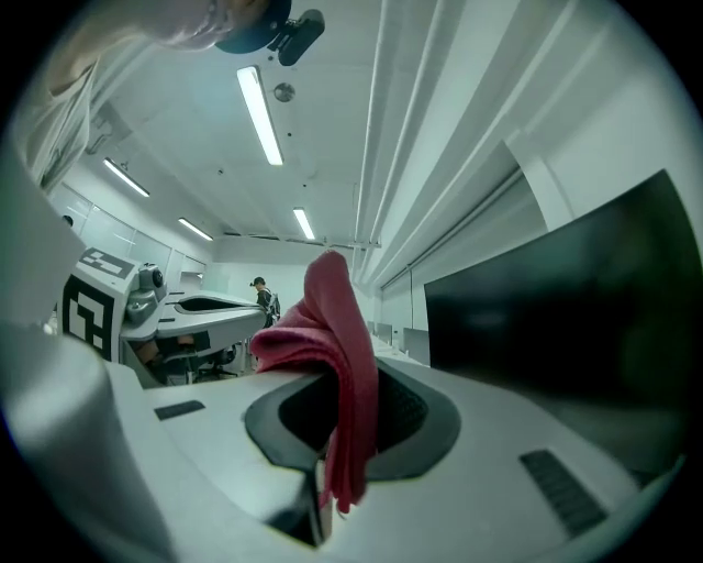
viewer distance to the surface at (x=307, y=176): 248.1 centimetres
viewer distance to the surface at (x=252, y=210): 342.5 centimetres
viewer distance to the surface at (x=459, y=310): 38.4 centimetres
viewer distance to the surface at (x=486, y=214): 83.0 centimetres
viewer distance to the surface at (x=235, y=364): 228.5 centimetres
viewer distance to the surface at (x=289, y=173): 242.0 centimetres
